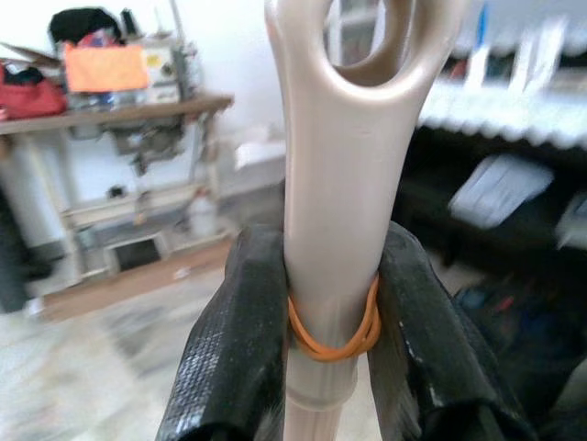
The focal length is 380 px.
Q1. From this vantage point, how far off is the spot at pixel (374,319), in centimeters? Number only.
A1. 7.3

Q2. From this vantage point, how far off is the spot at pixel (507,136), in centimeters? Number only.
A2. 94.6

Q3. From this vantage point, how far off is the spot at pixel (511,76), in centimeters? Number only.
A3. 104.8

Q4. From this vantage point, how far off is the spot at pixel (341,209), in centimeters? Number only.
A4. 6.6

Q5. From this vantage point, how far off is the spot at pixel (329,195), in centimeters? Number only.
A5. 6.5

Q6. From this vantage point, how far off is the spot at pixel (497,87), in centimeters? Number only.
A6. 101.2

